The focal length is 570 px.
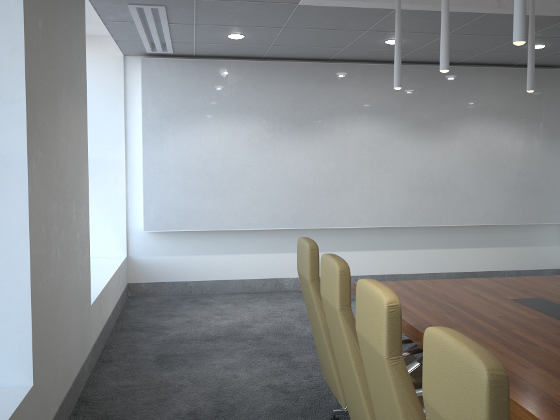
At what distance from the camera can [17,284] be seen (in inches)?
136

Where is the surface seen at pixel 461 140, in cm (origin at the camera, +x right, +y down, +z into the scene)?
(282, -108, 886)

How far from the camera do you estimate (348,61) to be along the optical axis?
28.6ft

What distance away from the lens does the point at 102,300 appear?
243 inches

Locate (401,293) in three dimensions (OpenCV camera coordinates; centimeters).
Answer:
(98, 67, 463)

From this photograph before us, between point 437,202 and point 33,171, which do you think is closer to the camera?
point 33,171

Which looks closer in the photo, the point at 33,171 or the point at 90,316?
the point at 33,171

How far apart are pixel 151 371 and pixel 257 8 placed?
12.1ft

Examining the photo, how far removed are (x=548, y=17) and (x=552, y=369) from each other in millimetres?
4532

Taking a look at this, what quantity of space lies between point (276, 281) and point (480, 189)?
3.50 metres

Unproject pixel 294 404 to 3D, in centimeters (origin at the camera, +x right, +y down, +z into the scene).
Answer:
(12, 157, 468)

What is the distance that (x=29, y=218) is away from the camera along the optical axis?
11.3 ft

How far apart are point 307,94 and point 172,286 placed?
348 cm

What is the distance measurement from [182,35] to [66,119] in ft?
9.57

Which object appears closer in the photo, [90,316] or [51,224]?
[51,224]

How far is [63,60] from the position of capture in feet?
14.3

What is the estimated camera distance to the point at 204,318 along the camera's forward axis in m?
7.29

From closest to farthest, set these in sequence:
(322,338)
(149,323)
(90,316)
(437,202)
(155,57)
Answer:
(322,338)
(90,316)
(149,323)
(155,57)
(437,202)

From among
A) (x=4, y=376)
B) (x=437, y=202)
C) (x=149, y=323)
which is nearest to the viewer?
(x=4, y=376)

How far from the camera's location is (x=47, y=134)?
3.88 metres

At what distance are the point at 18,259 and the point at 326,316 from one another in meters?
1.88

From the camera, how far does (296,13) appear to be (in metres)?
5.93

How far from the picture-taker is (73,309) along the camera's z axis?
15.4 feet
